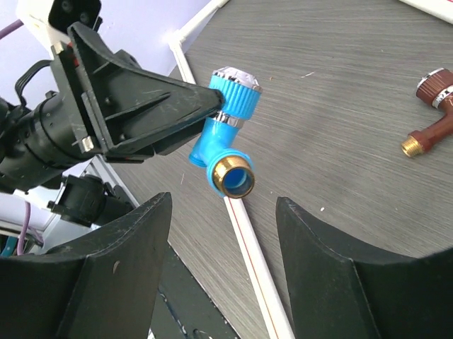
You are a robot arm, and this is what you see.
Q1. Holding the gripper in place, does the red-brown copper faucet at [434, 88] have to shift left to align with it horizontally?
A. No B. Yes
A1. B.

Q2. Is the miss distance between the gripper's straight path and the blue spout at [228, 166] greater than 20 mm?
A. No B. Yes
A2. A.

Q3. For the blue spout at [228, 166] to reach the red-brown copper faucet at [434, 88], which vertical direction in the image does it need to move?
A. down B. up
A3. B.

